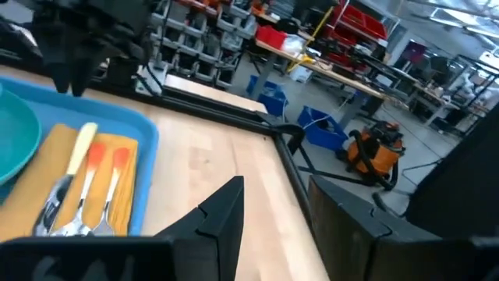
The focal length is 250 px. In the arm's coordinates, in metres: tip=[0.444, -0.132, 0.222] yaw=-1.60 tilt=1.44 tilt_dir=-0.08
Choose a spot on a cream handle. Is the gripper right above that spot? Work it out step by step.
Cream handle: pixel (89, 128)
Spot straight below the gripper: below the picture
Offset right in the picture ≈ -0.199 m
Offset up in the picture ≈ 0.252 m
Picture right, in the arm's axes = (cos(yaw), sin(yaw)) = (cos(-1.60), sin(-1.60)) = (-0.029, -1.000)
Picture up, in the arm's axes = (-sin(yaw), cos(yaw)) = (1.000, -0.029)
Move = offset right * picture right + offset up * picture up = -0.199 * (-0.029, -1.000) + 0.252 * (1.000, -0.029) = (0.258, 0.192) m
Target = tip + move = (0.444, -0.132) + (0.258, 0.192) = (0.702, 0.060) m
Length of the move = sqrt(0.258^2 + 0.192^2) = 0.322 m
Lined up (within 0.02 m)? 0.322 >= 0.02, so no
